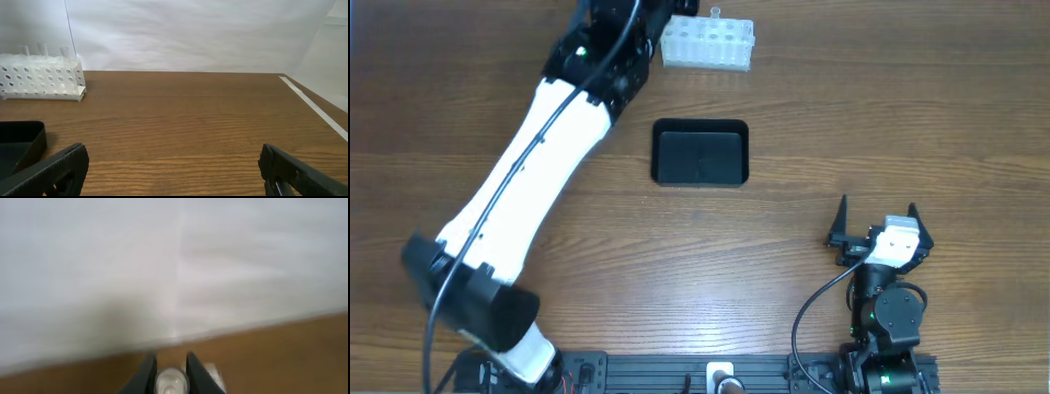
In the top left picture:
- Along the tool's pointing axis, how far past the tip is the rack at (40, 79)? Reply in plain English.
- Moving straight along its axis, the tool tip reaches the level of the rack at (40, 79) after 0.274 m.
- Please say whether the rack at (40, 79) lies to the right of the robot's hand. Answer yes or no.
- No
